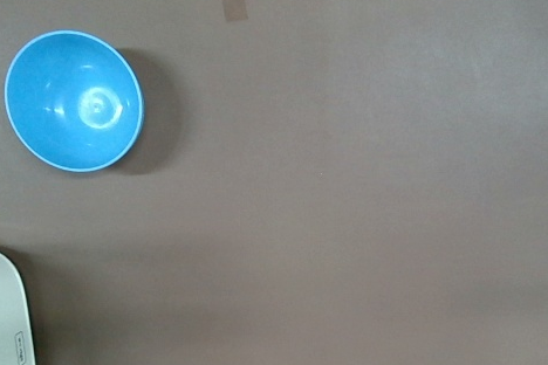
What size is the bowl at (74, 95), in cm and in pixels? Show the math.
True size ≈ 13.6 cm
Edge pixels: (26, 147), (120, 53)
Size in the image = √((120 - 26)² + (147 - 53)²) = 133 px
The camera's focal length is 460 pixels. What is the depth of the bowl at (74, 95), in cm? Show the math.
Depth = focal length × true size / size in the image = 460 × 13.6 / 133 = 47.0 cm
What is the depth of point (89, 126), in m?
0.49
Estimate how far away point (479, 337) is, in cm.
57.0
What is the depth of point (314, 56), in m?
0.49
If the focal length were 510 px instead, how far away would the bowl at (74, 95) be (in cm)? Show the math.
Depth = focal length × true size / size in the image = 510 × 13.6 / 133 = 52.2 cm
